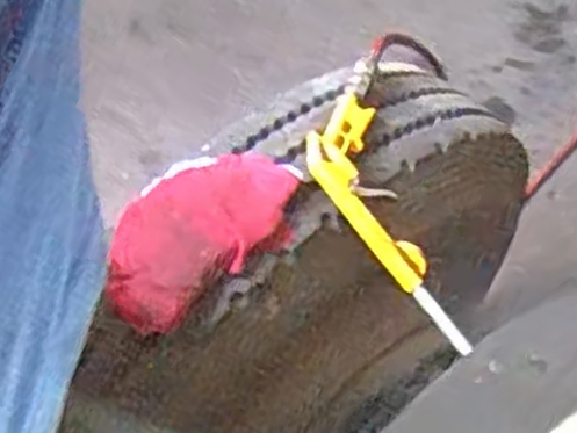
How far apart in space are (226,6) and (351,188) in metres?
1.367

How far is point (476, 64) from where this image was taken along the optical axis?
1826 mm

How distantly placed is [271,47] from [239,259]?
1.292 metres

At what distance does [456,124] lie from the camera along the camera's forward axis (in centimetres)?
92.0

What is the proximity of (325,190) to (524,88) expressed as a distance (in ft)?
3.590

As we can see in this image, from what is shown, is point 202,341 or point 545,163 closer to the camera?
point 202,341

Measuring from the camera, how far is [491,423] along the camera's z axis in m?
0.556

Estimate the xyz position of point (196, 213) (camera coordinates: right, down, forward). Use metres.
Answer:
(-0.078, -0.003, 0.785)

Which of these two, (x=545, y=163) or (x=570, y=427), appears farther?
(x=545, y=163)

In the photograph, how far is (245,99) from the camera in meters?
1.928

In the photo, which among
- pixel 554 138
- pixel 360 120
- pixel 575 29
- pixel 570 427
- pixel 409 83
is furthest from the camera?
pixel 575 29

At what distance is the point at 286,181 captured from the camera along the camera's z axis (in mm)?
787

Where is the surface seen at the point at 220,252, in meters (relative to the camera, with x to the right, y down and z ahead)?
(-0.057, 0.030, 0.769)

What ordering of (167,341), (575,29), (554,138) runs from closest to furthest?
(167,341) → (554,138) → (575,29)

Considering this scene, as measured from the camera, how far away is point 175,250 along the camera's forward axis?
2.538 ft

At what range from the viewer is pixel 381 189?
0.795m

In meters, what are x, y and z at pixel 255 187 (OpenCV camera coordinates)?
(-0.028, -0.025, 0.789)

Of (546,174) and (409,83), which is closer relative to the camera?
(409,83)

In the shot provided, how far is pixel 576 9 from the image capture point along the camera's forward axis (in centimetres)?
194.0

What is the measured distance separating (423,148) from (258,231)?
200mm

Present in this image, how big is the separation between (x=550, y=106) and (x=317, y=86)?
92.1cm

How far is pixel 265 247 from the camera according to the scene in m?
0.772

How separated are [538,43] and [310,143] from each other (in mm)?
1287
